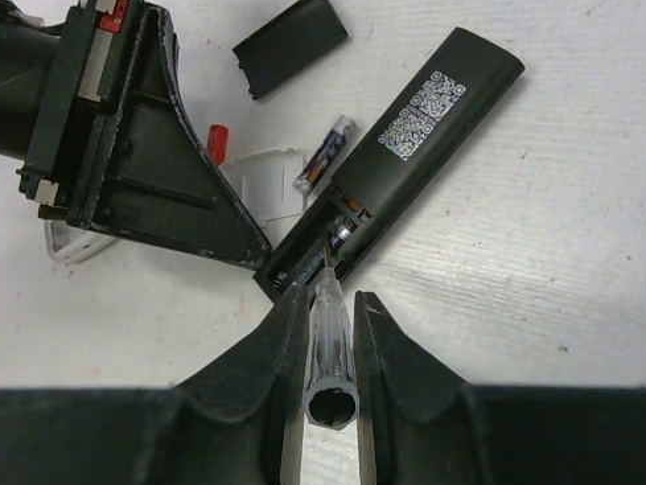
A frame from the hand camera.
Of point (x=201, y=75) and point (x=420, y=190), is the latter farther from the camera? (Y/N)

N

Which one's nearer, point (x=476, y=95) or point (x=23, y=420)? Answer in a sentence.

Point (x=23, y=420) is nearer.

How much farther from the viewer is point (x=103, y=212) than point (x=131, y=435)? Roughly is fine. Tell me briefly.

184 millimetres more distance.

What's the z-distance of point (x=607, y=480) from the camera? Roughly is fine. Tell me briefly.

Looks like 30 millimetres.

Any idea how far point (x=103, y=212) is from point (x=420, y=190)? Roughly is fine. Tell me briefly.

Straight line: 133 millimetres.

Point (x=607, y=480) to point (x=201, y=75), how far? Roughly is fine. Tell me briefly.

About 316 millimetres, straight-line.

